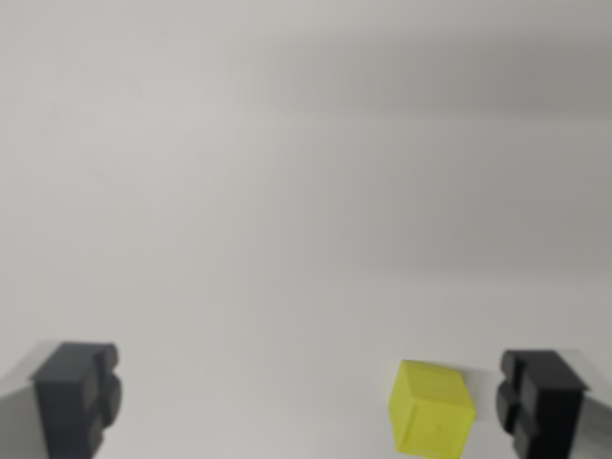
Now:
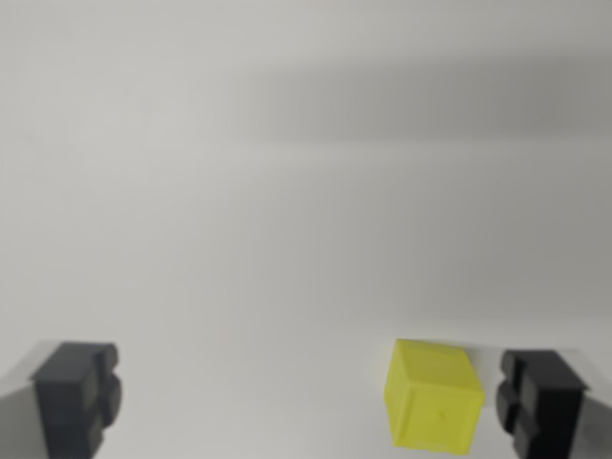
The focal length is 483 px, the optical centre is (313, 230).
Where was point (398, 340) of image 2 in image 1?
[403, 361]
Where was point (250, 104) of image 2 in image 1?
[289, 158]
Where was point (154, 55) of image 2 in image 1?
[212, 115]
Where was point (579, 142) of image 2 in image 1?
[564, 204]
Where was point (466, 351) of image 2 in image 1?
[461, 373]
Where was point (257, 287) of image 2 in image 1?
[285, 310]
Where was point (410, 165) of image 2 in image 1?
[422, 215]
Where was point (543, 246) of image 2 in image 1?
[531, 287]
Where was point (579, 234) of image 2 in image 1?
[561, 279]
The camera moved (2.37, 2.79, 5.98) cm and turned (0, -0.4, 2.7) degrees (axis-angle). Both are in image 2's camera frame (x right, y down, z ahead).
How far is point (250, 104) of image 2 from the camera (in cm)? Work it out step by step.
In image 1: (289, 158)
Lens distortion: small
Without the rotation = (289, 158) rotated by (0, 0.4, -2.7) degrees = (289, 159)
Disparity in y = 159 − 104 = 55 px
Pixels from centre = 159 − 230 = -71 px
Depth = (focal length × move down − pixels from centre × move ahead) ÷ disparity = (483 × 2.79 − (-71) × 5.98) ÷ 55 = (1347.57 − (-424.58)) ÷ 55 = 1772.15 ÷ 55 = 32.2 cm
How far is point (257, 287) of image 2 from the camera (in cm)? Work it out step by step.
In image 1: (285, 310)
Lens distortion: small
Without the rotation = (285, 310) rotated by (0, 0.4, -2.7) degrees = (292, 311)
Disparity in x = 292 − 257 = 35 px
Pixels from centre = 292 − 313 = -21 px
Depth = (focal length × move right − pixels from centre × move ahead) ÷ disparity = (483 × 2.37 − (-21) × 5.98) ÷ 35 = (1144.71 − (-125.58)) ÷ 35 = 1270.29 ÷ 35 = 36.3 cm
